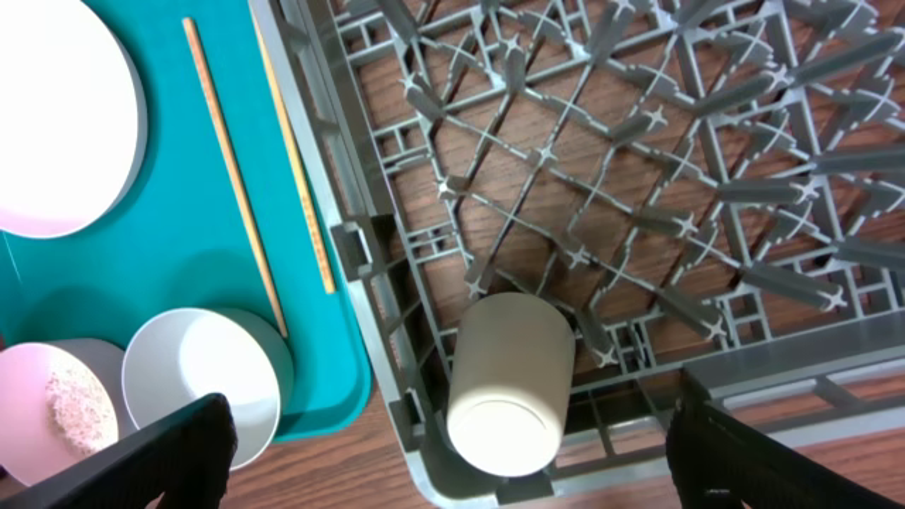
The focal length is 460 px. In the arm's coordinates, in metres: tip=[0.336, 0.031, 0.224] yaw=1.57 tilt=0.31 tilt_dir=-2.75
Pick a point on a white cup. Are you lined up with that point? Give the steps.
White cup: pixel (511, 382)
Going straight down, the gripper lands at: (489, 260)
Error right in the picture ≈ 0.015 m
Error up in the picture ≈ -0.043 m
Picture right, in the arm's axes = (cos(yaw), sin(yaw)) = (cos(1.57), sin(1.57)) = (0.001, 1.000)
Picture up, in the arm's axes = (-sin(yaw), cos(yaw)) = (-1.000, 0.001)
Move = error right * picture right + error up * picture up = 0.015 * (0.001, 1.000) + (-0.043) * (-1.000, 0.001) = (0.043, 0.015) m
Goal = tip + move = (0.336, 0.031) + (0.043, 0.015) = (0.379, 0.046) m
Distance to move = sqrt(0.043^2 + 0.015^2) = 0.046 m
Lined up (within 0.02 m)? 0.046 >= 0.02, so no
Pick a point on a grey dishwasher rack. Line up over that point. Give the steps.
Grey dishwasher rack: pixel (638, 168)
Going straight down, the gripper lands at: (489, 260)
Error right in the picture ≈ 0.094 m
Error up in the picture ≈ 0.060 m
Picture right, in the arm's axes = (cos(yaw), sin(yaw)) = (cos(1.57), sin(1.57)) = (0.001, 1.000)
Picture up, in the arm's axes = (-sin(yaw), cos(yaw)) = (-1.000, 0.001)
Move = error right * picture right + error up * picture up = 0.094 * (0.001, 1.000) + 0.060 * (-1.000, 0.001) = (-0.060, 0.094) m
Goal = tip + move = (0.336, 0.031) + (-0.060, 0.094) = (0.276, 0.125) m
Distance to move = sqrt((-0.060)^2 + 0.094^2) = 0.112 m
Lined up before moving (within 0.02 m)? 0.112 >= 0.02, so no
